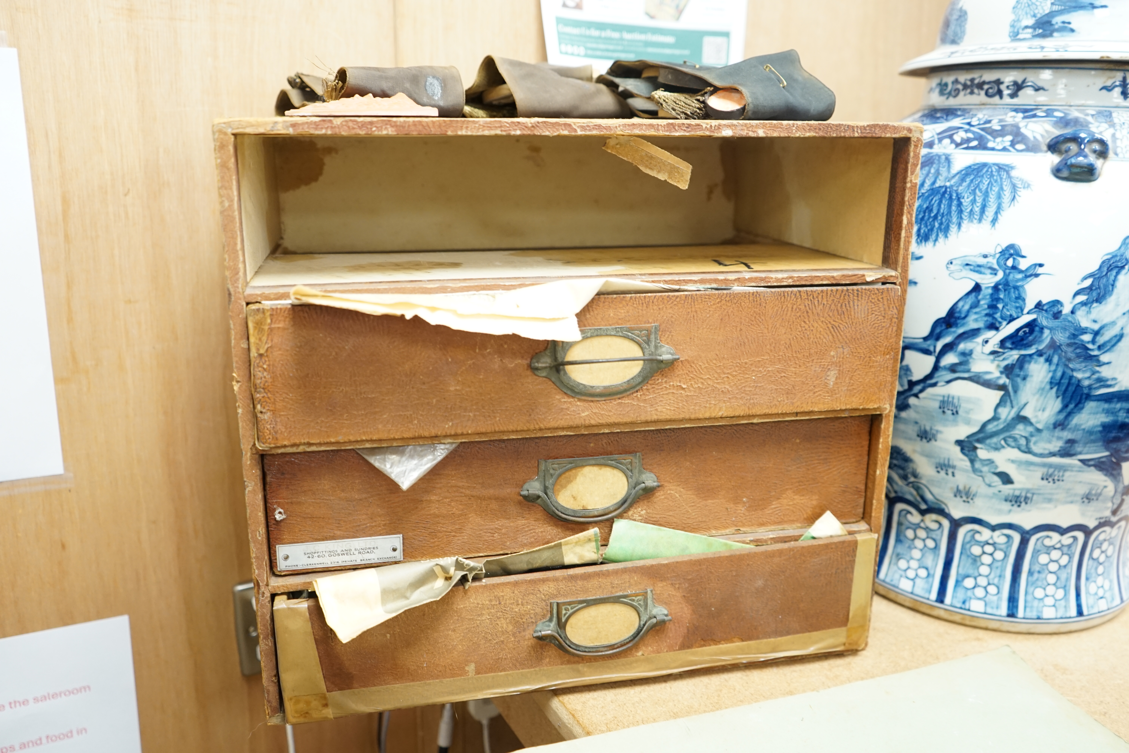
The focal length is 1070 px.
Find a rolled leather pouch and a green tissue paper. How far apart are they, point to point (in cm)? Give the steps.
Rolled leather pouch: at (756, 86), depth ≈ 60.8 cm
Green tissue paper: at (658, 542), depth ≈ 65.6 cm
Gap in the image plane ≈ 27.1 cm
Depth gap = 65.6 - 60.8 = 4.8 cm
Straight-line distance = √(gap in the image plane² + depth gap²) = √(27.1² + 4.8²) = 27.5 cm
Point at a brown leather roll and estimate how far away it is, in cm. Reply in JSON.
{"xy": [546, 90], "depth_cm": 59.8}
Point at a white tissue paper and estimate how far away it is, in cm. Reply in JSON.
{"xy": [406, 461], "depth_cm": 61.1}
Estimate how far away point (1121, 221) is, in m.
0.641
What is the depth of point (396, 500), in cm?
61.8
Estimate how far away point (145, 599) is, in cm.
80.7
